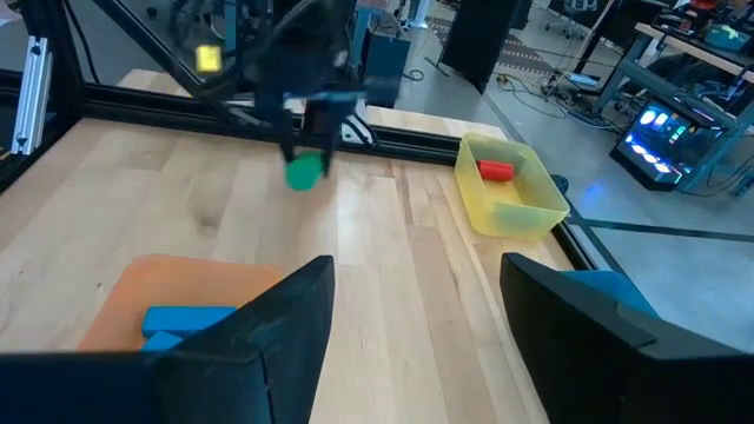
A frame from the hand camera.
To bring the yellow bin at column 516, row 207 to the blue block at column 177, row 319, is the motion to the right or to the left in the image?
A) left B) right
A)
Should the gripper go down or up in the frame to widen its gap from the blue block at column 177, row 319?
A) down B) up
B)
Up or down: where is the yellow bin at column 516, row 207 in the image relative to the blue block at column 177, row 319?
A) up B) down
A)
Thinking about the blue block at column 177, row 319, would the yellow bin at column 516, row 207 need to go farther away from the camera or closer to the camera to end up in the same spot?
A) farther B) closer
B)
